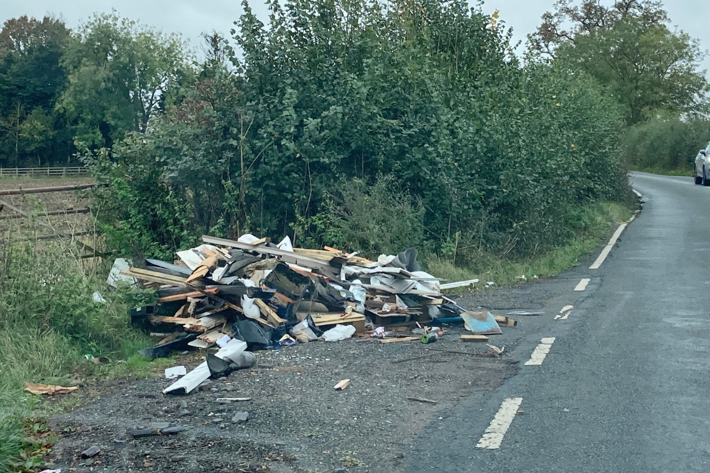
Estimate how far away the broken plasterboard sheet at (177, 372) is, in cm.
722.3
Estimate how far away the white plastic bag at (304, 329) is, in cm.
872.7
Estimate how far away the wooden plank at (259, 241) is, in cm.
1032.0
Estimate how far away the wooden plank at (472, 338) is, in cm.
844.5
